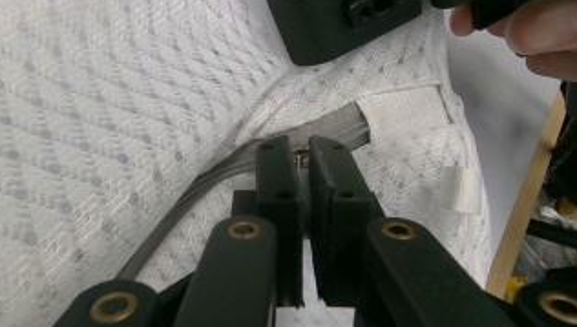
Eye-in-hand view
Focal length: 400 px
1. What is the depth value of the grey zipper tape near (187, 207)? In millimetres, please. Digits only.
108
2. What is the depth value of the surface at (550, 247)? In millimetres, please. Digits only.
1432
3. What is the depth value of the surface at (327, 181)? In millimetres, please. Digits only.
87
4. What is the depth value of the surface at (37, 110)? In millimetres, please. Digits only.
102
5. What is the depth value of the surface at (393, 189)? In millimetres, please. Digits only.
126
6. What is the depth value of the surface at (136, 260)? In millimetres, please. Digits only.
96
